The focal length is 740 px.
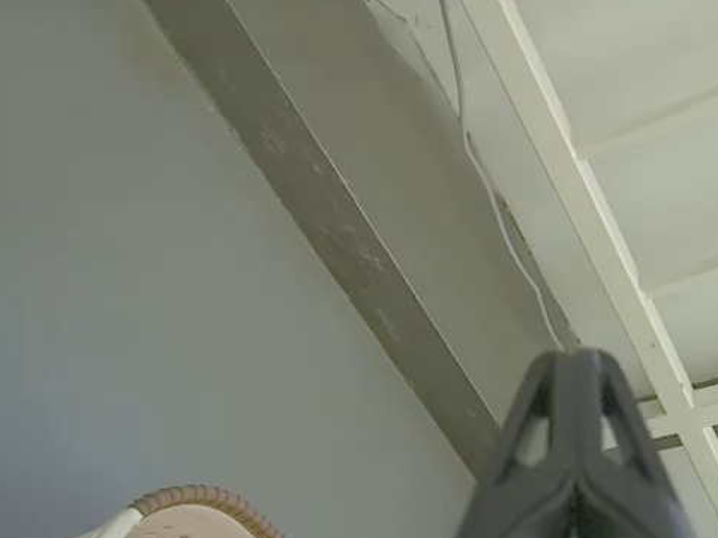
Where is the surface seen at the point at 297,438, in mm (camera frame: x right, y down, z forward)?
(-55, 154, 690)

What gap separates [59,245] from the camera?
58.4 centimetres

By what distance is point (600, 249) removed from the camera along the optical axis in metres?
0.804

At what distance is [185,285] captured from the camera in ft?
2.153

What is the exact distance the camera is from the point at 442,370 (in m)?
0.819

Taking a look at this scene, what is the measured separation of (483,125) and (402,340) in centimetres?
34.8

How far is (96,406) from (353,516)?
267 millimetres

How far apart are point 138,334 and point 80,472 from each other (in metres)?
0.114

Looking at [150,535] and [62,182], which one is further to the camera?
[62,182]

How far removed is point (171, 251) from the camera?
0.657 metres

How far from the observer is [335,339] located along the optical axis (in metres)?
0.775

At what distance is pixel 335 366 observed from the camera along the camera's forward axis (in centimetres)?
76.1

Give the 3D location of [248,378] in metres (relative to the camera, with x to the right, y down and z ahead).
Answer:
(-0.094, 0.096, 0.672)

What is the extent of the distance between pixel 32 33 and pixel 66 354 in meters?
0.246

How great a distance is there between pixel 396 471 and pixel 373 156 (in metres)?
0.335

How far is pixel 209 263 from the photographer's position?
682 millimetres

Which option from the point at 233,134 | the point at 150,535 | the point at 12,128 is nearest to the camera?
the point at 150,535

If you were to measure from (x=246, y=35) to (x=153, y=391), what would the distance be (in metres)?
0.324

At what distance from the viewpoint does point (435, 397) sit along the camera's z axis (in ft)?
2.765

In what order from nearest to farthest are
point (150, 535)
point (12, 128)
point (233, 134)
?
point (150, 535), point (12, 128), point (233, 134)

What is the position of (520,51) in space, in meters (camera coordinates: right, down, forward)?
(0.161, -0.220, 0.740)

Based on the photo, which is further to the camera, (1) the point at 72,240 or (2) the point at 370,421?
(2) the point at 370,421
